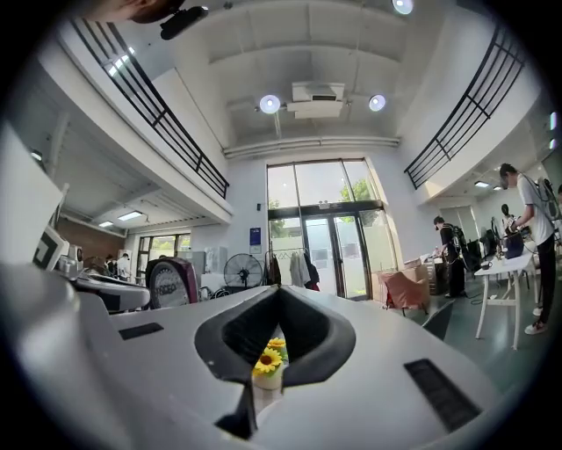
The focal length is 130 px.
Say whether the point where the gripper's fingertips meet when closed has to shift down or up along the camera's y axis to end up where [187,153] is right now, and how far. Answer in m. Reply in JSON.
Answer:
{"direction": "up", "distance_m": 1.455}

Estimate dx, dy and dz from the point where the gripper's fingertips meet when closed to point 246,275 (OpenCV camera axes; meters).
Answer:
(-0.658, 0.970, 2.322)

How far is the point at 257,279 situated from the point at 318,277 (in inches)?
52.92

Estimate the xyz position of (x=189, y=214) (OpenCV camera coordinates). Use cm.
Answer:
(-258.7, -24.3, 333.1)

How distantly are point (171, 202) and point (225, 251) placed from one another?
1790 millimetres

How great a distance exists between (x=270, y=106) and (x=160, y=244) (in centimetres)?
579.1

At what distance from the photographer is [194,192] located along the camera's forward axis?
2183 millimetres

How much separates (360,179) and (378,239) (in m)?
2.000

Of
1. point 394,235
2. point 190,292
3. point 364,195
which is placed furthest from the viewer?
point 364,195

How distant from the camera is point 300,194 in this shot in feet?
12.728

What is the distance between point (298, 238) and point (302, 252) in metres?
0.602

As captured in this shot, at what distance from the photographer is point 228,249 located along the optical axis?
3.319 metres

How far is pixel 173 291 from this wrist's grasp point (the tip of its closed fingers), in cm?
41.0

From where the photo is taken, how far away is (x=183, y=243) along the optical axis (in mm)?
3822

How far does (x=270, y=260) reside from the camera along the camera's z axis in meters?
3.049

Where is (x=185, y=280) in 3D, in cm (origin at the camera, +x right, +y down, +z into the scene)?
(-25.4, 15.6, 29.5)

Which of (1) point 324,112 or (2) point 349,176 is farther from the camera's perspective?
(2) point 349,176

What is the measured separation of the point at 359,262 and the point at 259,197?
326.0cm

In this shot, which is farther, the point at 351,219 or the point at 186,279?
the point at 351,219

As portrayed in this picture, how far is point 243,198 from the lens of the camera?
376.1cm

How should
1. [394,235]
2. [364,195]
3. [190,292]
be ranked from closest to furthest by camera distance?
[190,292] → [394,235] → [364,195]

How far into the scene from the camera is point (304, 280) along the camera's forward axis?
2600 mm

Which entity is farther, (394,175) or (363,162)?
(363,162)

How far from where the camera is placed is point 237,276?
2617 mm

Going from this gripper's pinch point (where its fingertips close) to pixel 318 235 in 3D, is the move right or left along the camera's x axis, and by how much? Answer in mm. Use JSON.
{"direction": "right", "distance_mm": 1012}

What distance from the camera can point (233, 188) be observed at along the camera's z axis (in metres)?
3.902

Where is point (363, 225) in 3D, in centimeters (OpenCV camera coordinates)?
(232.8, 8.0, 341.4)
